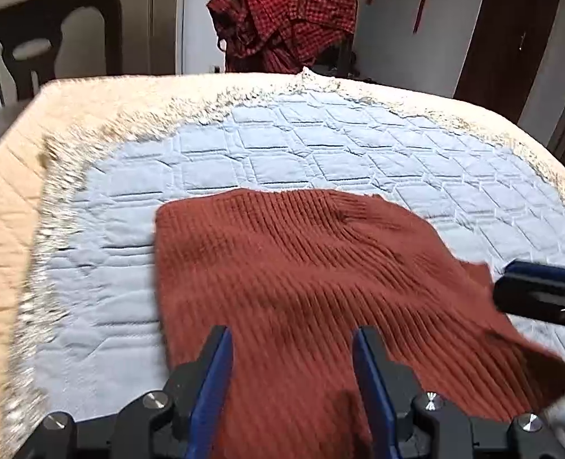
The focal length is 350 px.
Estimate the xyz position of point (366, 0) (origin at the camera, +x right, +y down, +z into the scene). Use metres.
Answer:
(0.791, -2.223, 2.759)

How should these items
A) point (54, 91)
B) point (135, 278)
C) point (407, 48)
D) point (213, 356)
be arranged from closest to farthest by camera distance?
point (213, 356) → point (135, 278) → point (54, 91) → point (407, 48)

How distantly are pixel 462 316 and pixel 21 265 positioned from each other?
28.7 centimetres

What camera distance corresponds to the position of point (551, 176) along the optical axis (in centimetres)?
40.6

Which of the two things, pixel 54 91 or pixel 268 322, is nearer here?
pixel 268 322

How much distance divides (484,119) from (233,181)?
0.512 meters

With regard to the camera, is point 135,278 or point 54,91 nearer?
point 135,278

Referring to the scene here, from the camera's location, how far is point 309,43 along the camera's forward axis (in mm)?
984

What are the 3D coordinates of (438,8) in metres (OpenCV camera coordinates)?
(1.127, -1.638, 1.982)

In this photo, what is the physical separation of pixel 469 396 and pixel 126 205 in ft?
0.838

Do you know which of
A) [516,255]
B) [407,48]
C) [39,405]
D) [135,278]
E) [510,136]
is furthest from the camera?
[407,48]

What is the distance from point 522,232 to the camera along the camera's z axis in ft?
0.955

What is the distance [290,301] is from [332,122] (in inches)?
11.74

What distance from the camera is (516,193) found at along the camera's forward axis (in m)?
0.348

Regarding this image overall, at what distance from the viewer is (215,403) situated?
0.286ft

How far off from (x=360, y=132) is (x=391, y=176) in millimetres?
93

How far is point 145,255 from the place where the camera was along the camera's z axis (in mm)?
215

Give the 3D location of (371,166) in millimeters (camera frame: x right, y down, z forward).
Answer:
(88, -63, 333)

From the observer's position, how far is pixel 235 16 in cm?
89.2

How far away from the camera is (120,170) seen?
280mm

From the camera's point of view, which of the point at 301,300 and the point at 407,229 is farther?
the point at 407,229

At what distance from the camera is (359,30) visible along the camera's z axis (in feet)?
9.801

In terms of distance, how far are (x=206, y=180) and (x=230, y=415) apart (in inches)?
8.13
